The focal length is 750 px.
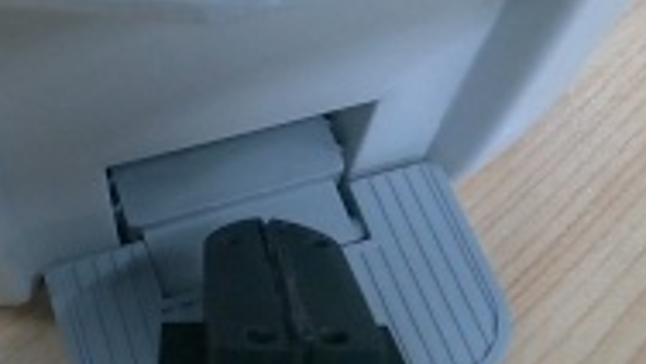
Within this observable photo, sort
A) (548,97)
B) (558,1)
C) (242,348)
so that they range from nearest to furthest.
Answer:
(242,348) < (558,1) < (548,97)

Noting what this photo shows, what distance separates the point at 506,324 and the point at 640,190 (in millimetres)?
65

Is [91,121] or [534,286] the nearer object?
[91,121]

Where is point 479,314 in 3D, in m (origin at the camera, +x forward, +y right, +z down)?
(0.100, 0.020, 0.017)

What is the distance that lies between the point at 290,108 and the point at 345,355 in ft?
0.13

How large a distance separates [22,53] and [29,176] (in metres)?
0.02

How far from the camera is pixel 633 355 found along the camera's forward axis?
0.440ft

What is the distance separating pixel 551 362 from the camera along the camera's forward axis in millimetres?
131

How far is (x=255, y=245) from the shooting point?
0.10 metres

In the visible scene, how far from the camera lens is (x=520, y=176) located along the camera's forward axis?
0.15 m

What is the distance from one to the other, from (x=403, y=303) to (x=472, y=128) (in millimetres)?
35

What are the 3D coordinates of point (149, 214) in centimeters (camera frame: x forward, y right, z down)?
(9.8, -2.3, 0.4)

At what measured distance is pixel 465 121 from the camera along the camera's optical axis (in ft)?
0.40

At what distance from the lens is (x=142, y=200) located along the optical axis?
0.324 ft

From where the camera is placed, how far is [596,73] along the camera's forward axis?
166 millimetres

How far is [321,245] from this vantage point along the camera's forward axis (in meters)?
0.10

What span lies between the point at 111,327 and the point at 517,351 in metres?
0.07

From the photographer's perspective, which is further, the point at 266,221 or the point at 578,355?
the point at 578,355

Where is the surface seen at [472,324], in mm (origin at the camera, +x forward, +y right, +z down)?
(99, 19, 18)

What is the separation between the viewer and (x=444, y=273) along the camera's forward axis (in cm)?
10.3

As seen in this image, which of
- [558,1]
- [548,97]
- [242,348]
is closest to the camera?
[242,348]

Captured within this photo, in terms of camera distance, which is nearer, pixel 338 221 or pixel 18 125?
pixel 18 125

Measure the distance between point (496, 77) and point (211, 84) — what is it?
0.04m
